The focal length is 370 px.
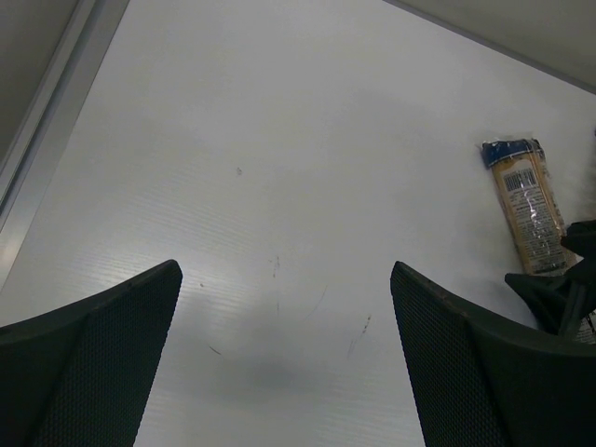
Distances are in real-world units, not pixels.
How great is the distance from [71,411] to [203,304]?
9.90 inches

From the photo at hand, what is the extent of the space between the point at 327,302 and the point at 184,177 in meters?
0.182

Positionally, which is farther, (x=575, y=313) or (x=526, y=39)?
(x=526, y=39)

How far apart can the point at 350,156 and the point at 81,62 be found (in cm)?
28.5

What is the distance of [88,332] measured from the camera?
8.5 cm

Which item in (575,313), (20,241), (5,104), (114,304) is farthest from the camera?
(5,104)

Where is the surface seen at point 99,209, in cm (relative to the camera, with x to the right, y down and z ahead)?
(-17.6, -1.6, 32.2)

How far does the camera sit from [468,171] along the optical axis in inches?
17.24

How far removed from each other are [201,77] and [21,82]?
0.534ft

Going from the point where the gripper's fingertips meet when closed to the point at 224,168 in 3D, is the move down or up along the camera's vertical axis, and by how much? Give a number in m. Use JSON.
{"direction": "up", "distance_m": 0.075}

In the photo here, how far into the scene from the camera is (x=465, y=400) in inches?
3.17

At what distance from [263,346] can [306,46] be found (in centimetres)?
33.1

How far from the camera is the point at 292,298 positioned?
349mm

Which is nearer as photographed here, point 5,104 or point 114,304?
point 114,304

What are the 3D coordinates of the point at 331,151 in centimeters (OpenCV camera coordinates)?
(3.6, -8.2, 39.5)

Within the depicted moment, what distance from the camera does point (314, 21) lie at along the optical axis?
0.430 m

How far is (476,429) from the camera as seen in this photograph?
0.251ft

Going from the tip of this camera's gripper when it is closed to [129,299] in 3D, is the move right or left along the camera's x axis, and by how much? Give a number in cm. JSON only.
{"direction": "left", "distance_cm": 4.3}

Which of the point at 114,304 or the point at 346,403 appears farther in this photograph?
the point at 346,403

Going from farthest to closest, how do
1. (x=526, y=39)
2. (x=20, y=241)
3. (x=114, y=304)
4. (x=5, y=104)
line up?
(x=526, y=39), (x=5, y=104), (x=20, y=241), (x=114, y=304)

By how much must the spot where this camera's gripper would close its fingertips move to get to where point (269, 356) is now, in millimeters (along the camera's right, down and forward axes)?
(-20, 101, 182)

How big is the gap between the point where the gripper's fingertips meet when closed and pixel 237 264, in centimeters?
20.1

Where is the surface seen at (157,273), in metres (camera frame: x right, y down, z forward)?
(-0.049, 0.016, 0.127)

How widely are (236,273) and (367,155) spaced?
0.193 metres

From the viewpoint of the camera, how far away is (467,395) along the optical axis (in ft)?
0.259

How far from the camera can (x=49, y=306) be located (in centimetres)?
29.6

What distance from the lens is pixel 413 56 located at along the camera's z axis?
17.97 inches
